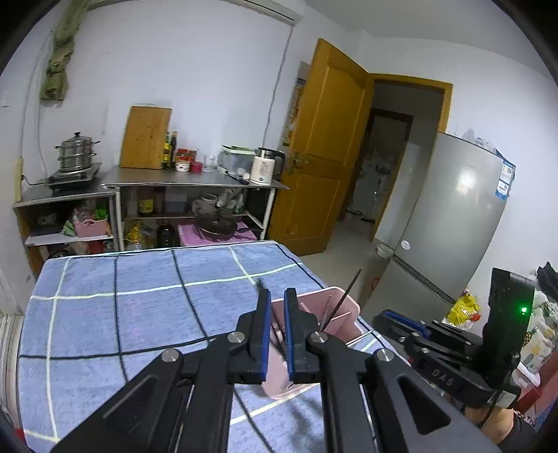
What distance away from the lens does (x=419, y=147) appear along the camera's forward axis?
221.0 cm

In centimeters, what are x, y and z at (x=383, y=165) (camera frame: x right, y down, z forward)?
(197.5, -136.6, 343.4)

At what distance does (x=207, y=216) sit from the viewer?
148.0 centimetres

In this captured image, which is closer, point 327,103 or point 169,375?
point 169,375

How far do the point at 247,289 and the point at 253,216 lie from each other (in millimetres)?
1261

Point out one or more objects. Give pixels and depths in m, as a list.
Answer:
- pink holder (349, 308): 0.326 m
- grey refrigerator (450, 223): 0.820 m

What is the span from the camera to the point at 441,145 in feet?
2.586

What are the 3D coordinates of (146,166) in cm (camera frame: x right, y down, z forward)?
(-88.5, -50.2, 121.1)

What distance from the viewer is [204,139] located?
1425 millimetres

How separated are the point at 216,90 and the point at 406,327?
67.48 inches

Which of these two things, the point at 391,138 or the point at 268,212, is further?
the point at 391,138

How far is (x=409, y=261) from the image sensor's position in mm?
1032

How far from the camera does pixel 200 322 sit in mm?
371

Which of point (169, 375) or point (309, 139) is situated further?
point (309, 139)

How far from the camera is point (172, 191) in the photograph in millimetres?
1364

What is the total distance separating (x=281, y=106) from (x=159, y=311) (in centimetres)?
181.0

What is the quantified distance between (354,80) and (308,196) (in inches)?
45.64

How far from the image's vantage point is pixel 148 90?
1.000 metres
